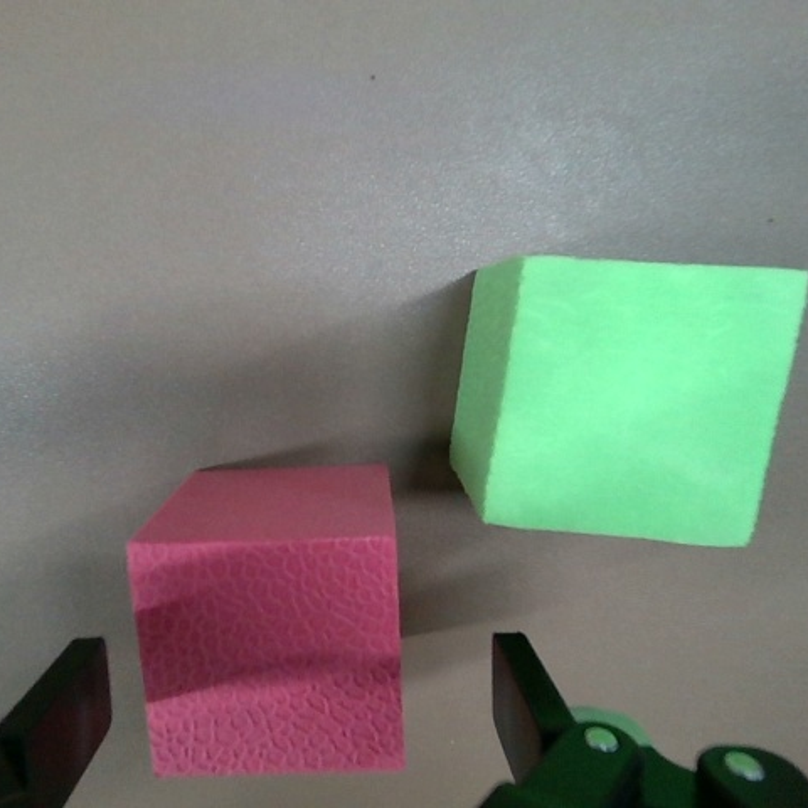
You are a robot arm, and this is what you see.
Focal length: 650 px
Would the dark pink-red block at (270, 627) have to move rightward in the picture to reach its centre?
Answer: yes
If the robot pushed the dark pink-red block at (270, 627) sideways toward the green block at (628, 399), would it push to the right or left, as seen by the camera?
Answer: right
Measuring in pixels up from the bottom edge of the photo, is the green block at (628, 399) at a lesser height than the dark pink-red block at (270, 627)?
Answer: no
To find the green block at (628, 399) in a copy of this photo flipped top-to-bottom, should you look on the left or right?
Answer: right
